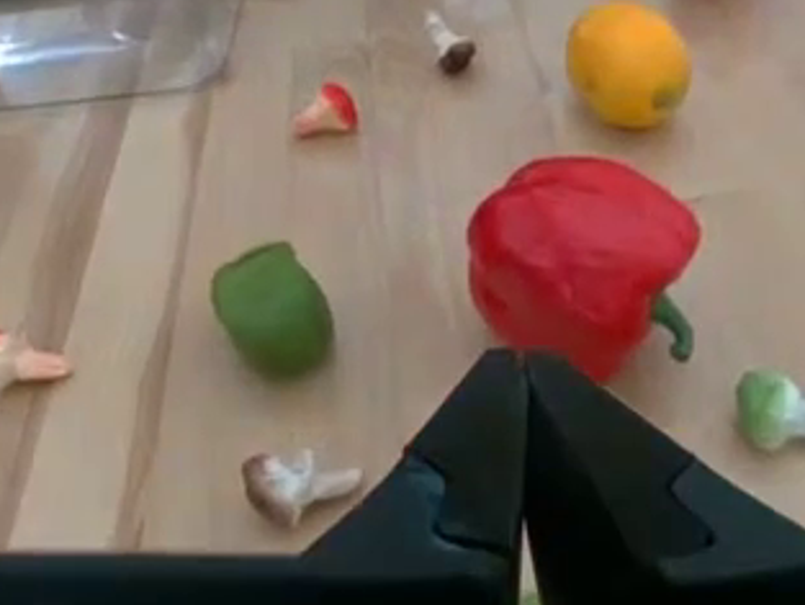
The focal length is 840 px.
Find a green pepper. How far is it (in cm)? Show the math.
Location: (271, 305)
Edge pixels: (240, 255), (309, 370)
Size in pixels = √((309 - 240)² + (370 - 255)²) = 134 px
Actual size ≈ 5.4 cm
Depth = focal length · actual size / size in pixels = 840 · 5.4 / 134 = 33.9 cm
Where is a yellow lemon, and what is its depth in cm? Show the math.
Location: (626, 47)
Edge pixels: (581, 18), (672, 109)
Size in pixels = √((672 - 581)² + (109 - 18)²) = 129 px
Actual size ≈ 6.6 cm
Depth = focal length · actual size / size in pixels = 840 · 6.6 / 129 = 43.0 cm
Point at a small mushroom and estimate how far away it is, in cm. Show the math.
Location: (286, 485)
Edge pixels: (246, 492), (359, 485)
Size in pixels = √((359 - 246)² + (492 - 485)²) = 113 px
Actual size ≈ 3.9 cm
Depth = focal length · actual size / size in pixels = 840 · 3.9 / 113 = 29.0 cm
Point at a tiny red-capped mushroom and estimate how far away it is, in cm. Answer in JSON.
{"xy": [327, 117], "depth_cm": 44.4}
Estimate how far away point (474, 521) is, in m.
0.062
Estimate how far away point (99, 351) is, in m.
0.354
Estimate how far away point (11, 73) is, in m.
0.484
